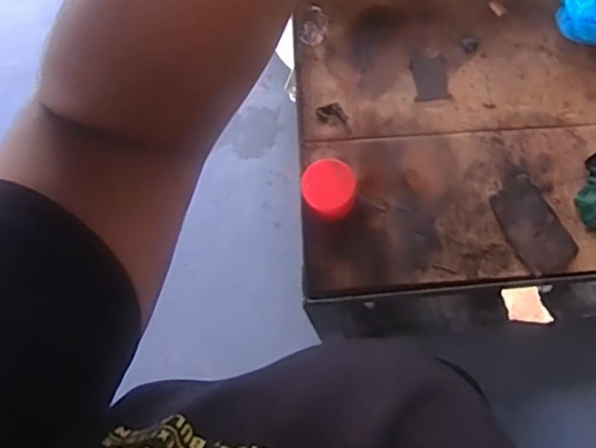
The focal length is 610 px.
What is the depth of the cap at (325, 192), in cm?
75.1
